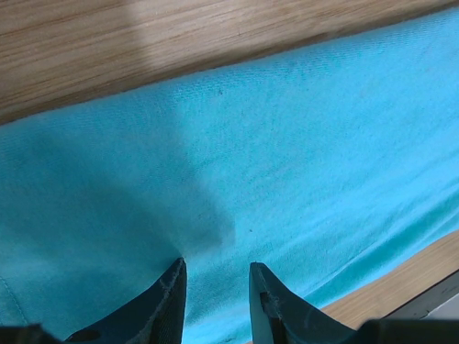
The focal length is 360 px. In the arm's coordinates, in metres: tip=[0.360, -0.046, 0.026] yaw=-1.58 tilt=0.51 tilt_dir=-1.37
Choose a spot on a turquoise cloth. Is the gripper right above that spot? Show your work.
Turquoise cloth: pixel (321, 160)
Spot straight below the gripper: (208, 249)
Offset right in the picture ≈ 0.053 m
Offset up in the picture ≈ 0.030 m
Picture right, in the arm's axes = (cos(yaw), sin(yaw)) = (cos(-1.58), sin(-1.58)) = (-0.009, -1.000)
Picture up, in the arm's axes = (-sin(yaw), cos(yaw)) = (1.000, -0.009)
Move = offset right · picture right + offset up · picture up = 0.053 · (-0.009, -1.000) + 0.030 · (1.000, -0.009) = (0.030, -0.053) m
New position = tip + move = (0.360, -0.046) + (0.030, -0.053) = (0.390, -0.099) m
Length of the move = √(0.030² + (-0.053)²) = 0.061 m
Lined up (within 0.02 m)? 0.061 ≥ 0.02, so no
